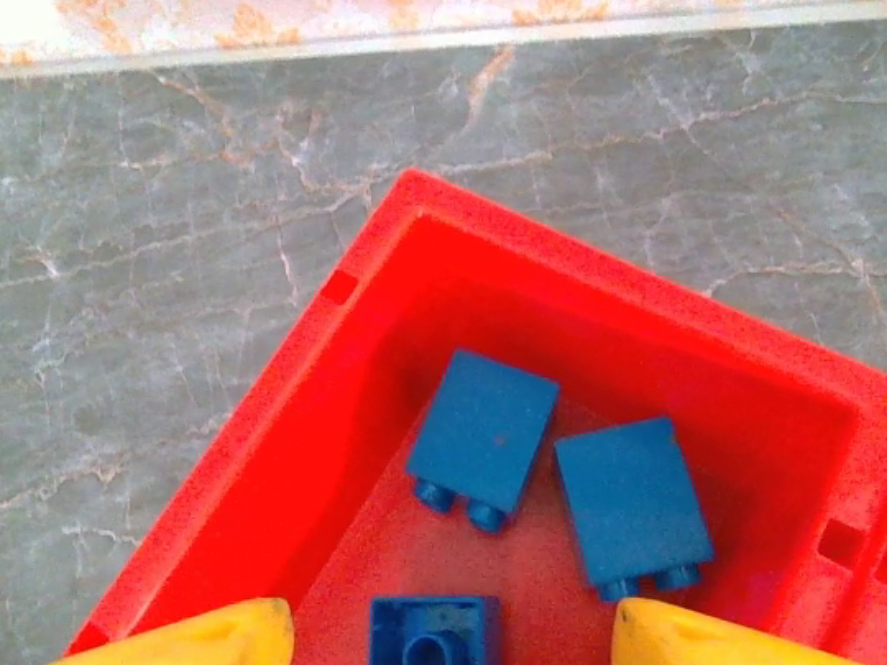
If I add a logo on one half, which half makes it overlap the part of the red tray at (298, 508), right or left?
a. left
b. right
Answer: a
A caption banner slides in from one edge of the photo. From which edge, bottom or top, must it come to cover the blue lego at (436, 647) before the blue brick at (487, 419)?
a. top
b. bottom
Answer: b
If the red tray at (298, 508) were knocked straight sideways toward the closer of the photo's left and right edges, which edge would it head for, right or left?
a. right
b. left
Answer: b
